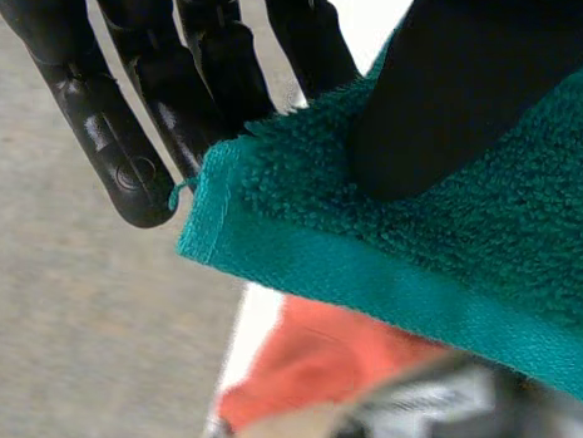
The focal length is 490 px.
How far is point 53,118 from me, looking through this camera in centimeters?
Answer: 55.7
What's the z-distance of point 391,340 from the camera in centimeters?
Answer: 27.9
Say whether point 72,225 is located less than 39 cm from the camera that shot this.
Answer: no
Looking from the camera, how much further away is point 24,166 than point 504,383 in centimeters?
Answer: 35.5
